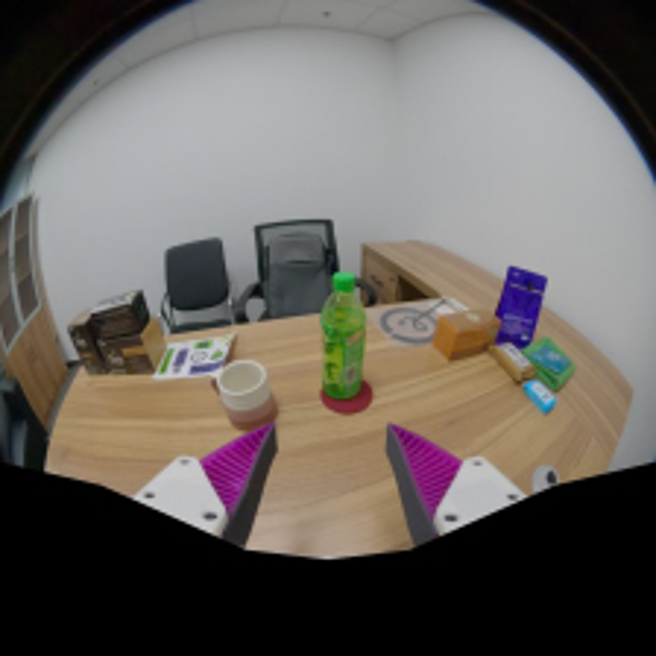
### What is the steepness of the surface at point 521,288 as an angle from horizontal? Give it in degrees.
approx. 89 degrees

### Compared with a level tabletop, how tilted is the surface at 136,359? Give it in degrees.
approx. 90 degrees

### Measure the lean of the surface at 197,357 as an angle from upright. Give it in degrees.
approx. 89 degrees

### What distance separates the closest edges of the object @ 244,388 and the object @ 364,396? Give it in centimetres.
approx. 8.1 cm

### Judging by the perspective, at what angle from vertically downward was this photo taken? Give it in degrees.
approx. 59 degrees

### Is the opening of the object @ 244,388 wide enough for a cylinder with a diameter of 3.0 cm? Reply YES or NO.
YES

